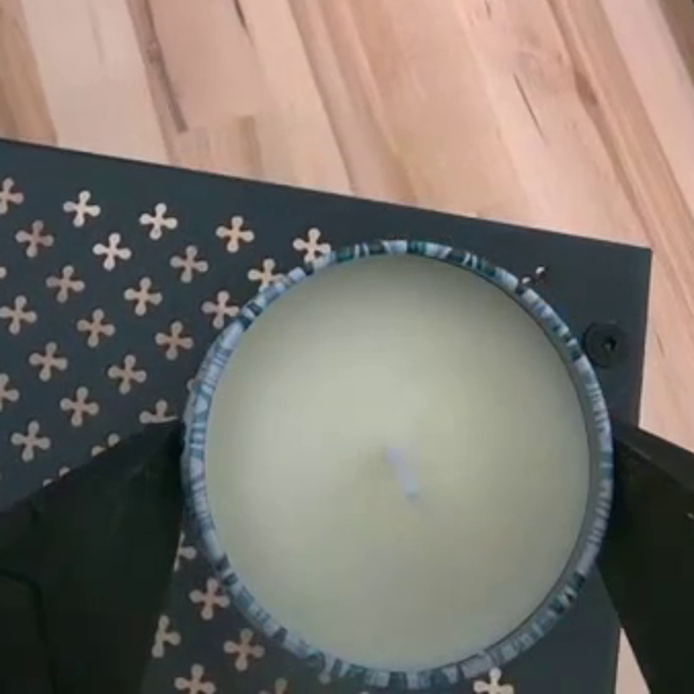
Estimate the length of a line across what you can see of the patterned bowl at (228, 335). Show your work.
Physical size ≈ 6.0 cm
Edges: (183, 465), (610, 465)
Apparent size = 610 - 183 = 427 px
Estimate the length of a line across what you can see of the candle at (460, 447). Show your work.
Physical size ≈ 5.9 cm
Edges: (203, 521), (602, 407)
Apparent size = sqrt((602 - 203)^2 + (521 - 407)^2) = 415 px
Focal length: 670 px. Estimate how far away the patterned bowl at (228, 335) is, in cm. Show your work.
Distance = focal length * physical size / apparent size = 670 * 6.0 / 427 = 9.4 cm
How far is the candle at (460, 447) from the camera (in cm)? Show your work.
Distance = focal length * physical size / apparent size = 670 * 5.9 / 415 = 9.5 cm
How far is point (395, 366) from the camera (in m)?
0.103
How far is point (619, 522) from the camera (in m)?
0.091
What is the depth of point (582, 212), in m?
0.286
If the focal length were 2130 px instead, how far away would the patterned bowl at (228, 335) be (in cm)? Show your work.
Distance = focal length * physical size / apparent size = 2130 * 6.0 / 427 = 29.9 cm
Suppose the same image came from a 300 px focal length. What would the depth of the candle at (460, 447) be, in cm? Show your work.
Distance = focal length * physical size / apparent size = 300 * 5.9 / 415 = 4.3 cm
